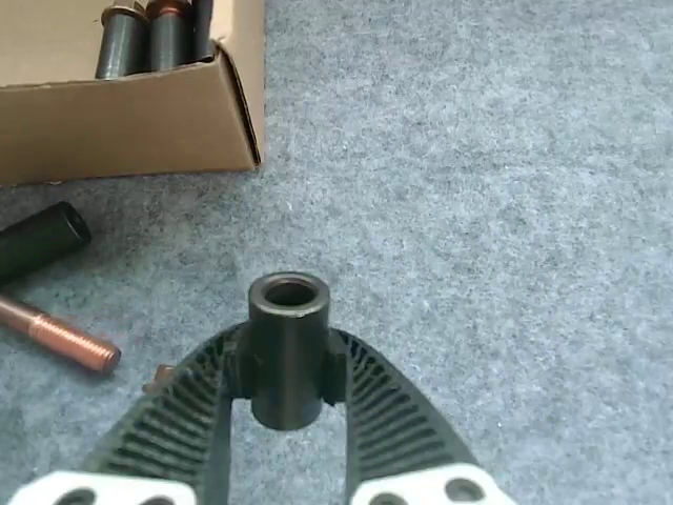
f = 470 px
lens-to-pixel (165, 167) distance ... 18.0 cm
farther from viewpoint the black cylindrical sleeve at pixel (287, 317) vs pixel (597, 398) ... pixel (597, 398)
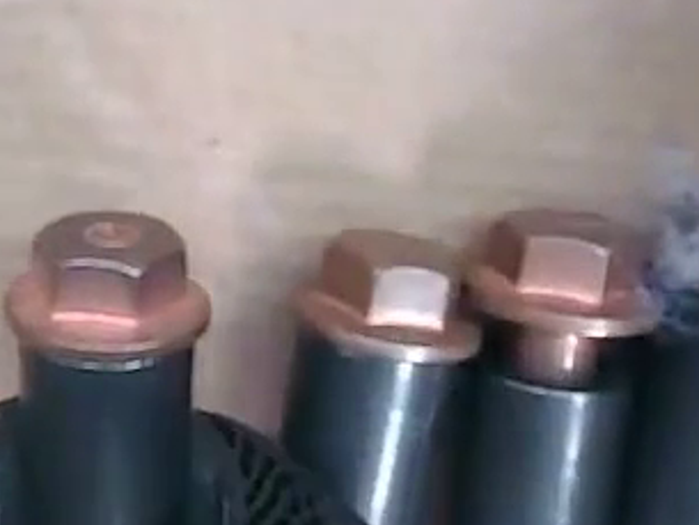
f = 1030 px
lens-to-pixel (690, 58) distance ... 12.9 cm
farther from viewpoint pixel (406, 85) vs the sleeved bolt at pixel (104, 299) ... pixel (406, 85)
